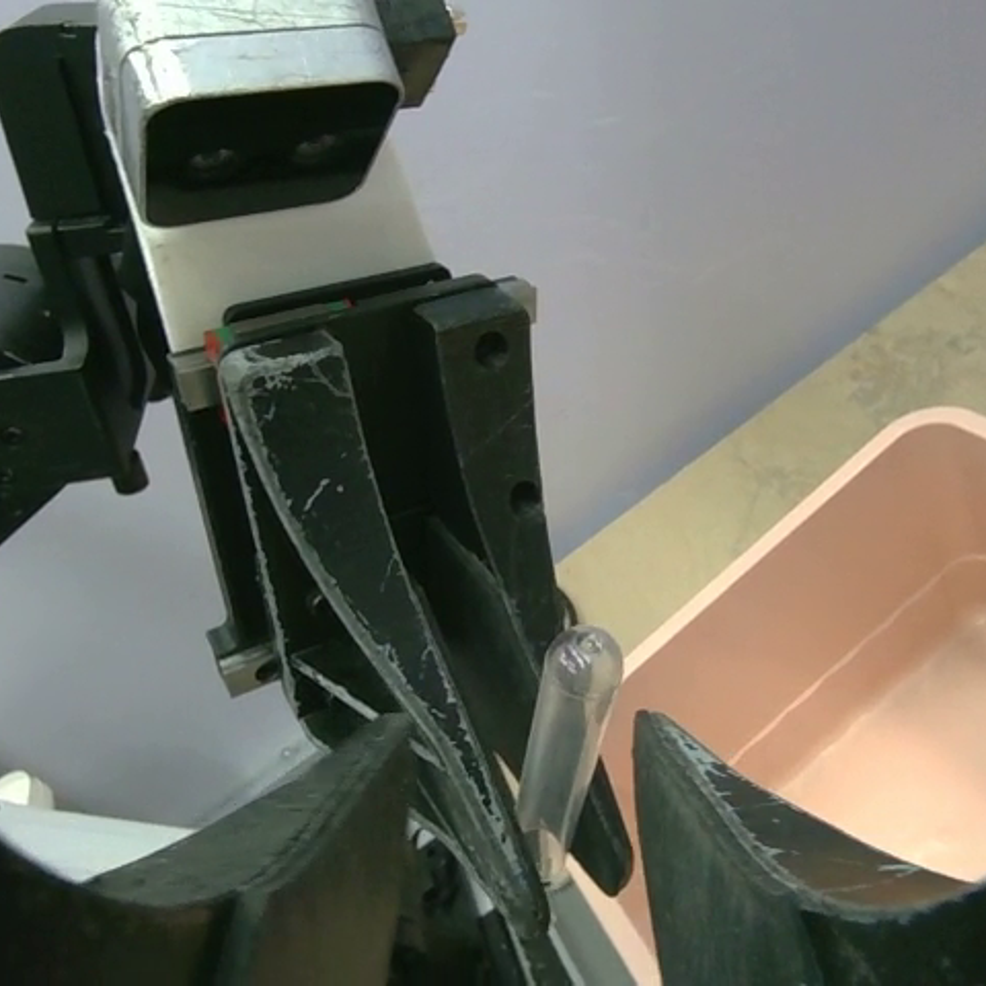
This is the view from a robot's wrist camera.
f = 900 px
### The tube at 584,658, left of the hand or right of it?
right

